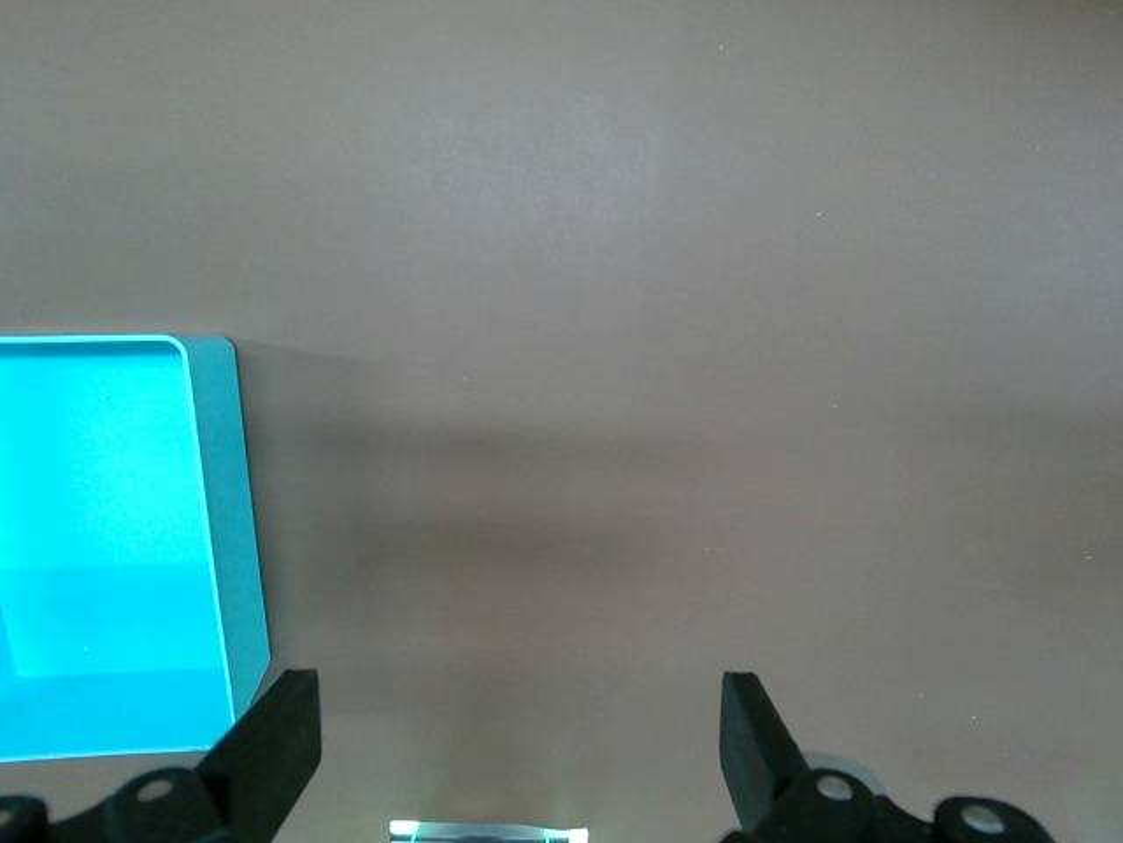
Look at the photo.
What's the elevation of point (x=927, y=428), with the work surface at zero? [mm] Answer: 0
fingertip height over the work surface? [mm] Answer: 431
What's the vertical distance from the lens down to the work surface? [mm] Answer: 578
